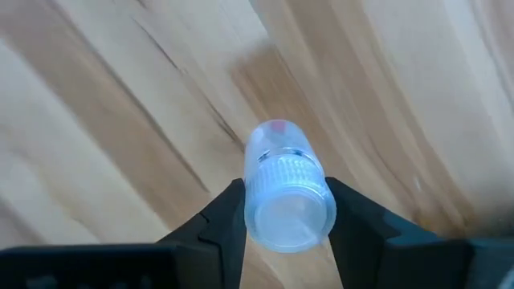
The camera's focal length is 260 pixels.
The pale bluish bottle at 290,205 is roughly 28 mm across.
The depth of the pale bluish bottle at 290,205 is 84 mm.
